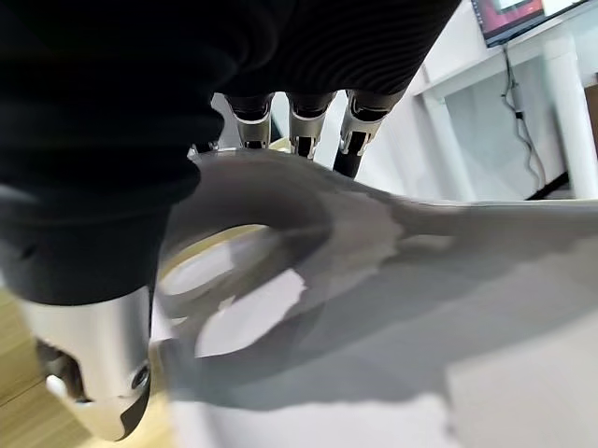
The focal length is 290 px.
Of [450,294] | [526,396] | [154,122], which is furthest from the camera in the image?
[450,294]

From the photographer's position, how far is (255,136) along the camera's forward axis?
133mm

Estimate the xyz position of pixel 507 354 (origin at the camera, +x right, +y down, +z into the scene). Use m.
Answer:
(0.081, 0.042, 0.108)

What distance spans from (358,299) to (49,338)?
0.115 metres

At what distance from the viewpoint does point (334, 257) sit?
0.152 m

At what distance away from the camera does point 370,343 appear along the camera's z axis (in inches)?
4.83

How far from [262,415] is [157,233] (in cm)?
8.4

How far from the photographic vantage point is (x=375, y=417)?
10.3 cm

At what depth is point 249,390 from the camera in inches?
4.64

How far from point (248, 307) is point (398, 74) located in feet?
0.379

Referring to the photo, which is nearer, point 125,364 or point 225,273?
point 125,364

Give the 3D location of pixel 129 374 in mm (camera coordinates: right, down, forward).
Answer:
(-38, 33, 72)

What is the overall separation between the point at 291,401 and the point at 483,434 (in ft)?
0.208

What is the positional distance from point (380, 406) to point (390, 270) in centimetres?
6.3

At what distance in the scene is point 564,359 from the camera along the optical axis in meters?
0.101

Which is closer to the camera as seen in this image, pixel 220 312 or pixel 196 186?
pixel 196 186

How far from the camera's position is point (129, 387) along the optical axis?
0.240 feet

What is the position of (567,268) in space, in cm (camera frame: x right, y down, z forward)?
(11.6, 1.2, 12.1)

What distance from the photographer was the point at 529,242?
0.133 metres

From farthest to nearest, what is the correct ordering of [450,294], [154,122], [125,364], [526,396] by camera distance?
[450,294] > [526,396] > [125,364] > [154,122]

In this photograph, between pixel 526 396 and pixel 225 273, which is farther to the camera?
pixel 225 273

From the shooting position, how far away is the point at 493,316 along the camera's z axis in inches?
4.70

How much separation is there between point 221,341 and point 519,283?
0.133m
